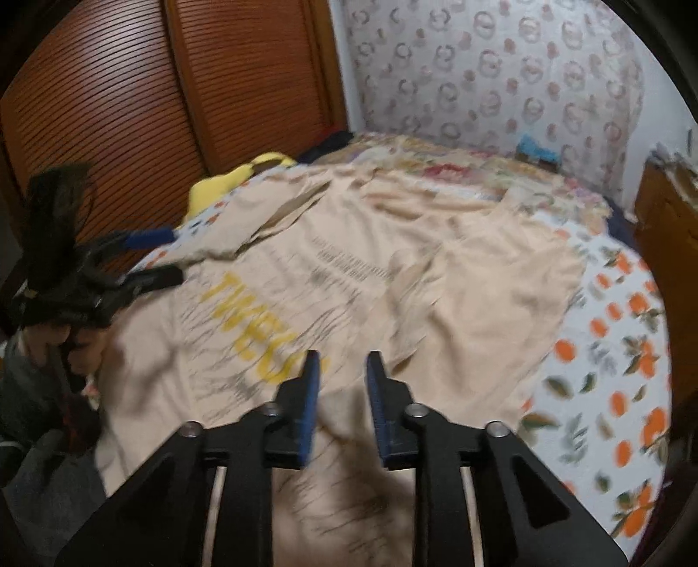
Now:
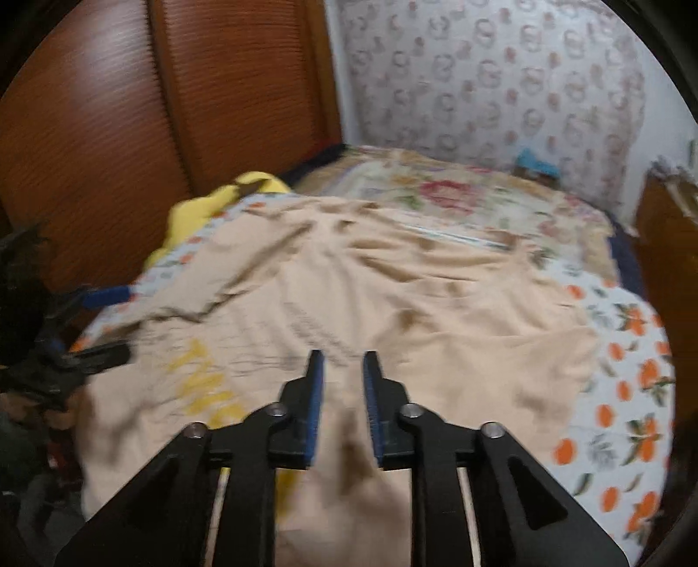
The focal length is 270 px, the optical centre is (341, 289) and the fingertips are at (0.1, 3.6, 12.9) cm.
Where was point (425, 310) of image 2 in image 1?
[430, 236]
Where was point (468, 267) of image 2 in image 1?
[465, 211]
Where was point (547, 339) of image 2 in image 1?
[535, 258]
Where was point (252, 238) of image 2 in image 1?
[276, 196]
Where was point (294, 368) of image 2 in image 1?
[322, 284]
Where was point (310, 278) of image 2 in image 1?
[332, 220]
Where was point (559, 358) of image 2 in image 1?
[548, 270]
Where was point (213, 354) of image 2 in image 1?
[246, 281]
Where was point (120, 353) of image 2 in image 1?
[169, 274]
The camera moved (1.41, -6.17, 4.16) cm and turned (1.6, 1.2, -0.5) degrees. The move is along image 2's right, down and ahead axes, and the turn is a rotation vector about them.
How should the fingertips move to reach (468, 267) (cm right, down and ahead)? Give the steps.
In image 1: (465, 211)
Lens distortion: too large to triangulate
Depth by eye ≈ 25.4 cm
Right of the camera ≈ 13.0 cm
Down from the camera ≈ -2.2 cm
From the fingertips = (right, down, depth) − fingertips = (13.0, -2.2, 25.4) − (0.1, 3.6, 12.9) = (12.9, -5.8, 12.5) cm
Is that point where the fingertips would close? no
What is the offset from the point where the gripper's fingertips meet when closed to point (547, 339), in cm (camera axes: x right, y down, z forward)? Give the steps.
In image 1: (535, 258)
Lens distortion: too large to triangulate
Depth by eye ≈ 17.0 cm
Right of the camera ≈ 16.8 cm
Down from the camera ≈ 4.1 cm
From the fingertips = (right, down, depth) − fingertips = (16.8, 4.1, 17.0) − (0.1, 3.6, 12.9) = (16.7, 0.5, 4.1) cm
Is that point where the fingertips would close? no
